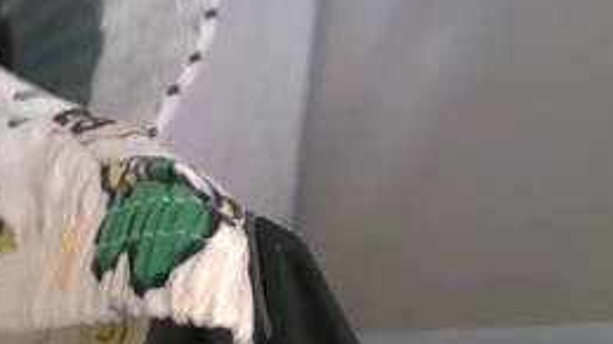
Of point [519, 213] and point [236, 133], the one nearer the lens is point [519, 213].
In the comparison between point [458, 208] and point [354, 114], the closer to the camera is point [458, 208].
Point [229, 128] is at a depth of 115.4 cm.
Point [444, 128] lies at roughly 111.4 cm from the camera.
